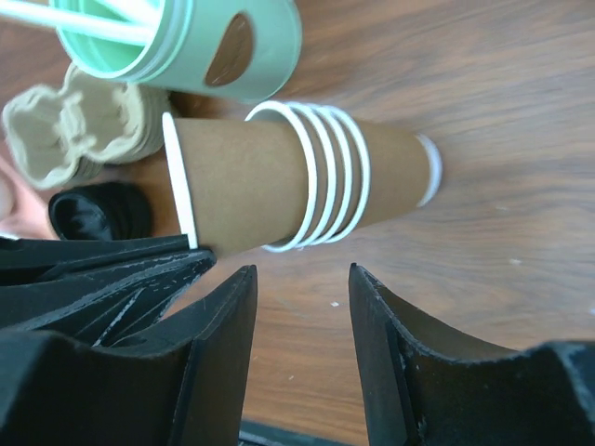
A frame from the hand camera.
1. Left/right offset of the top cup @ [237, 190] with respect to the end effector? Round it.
3 centimetres to the left.
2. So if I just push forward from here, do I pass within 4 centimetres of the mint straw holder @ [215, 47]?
No.
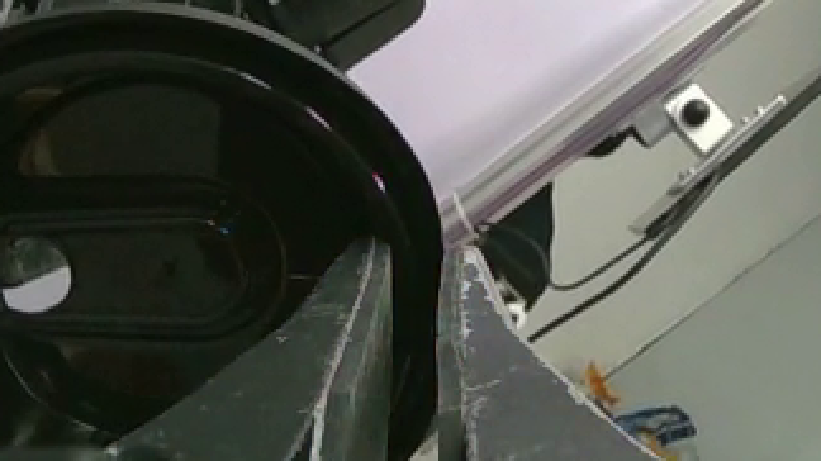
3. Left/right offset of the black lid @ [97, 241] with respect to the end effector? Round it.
5 centimetres to the left.
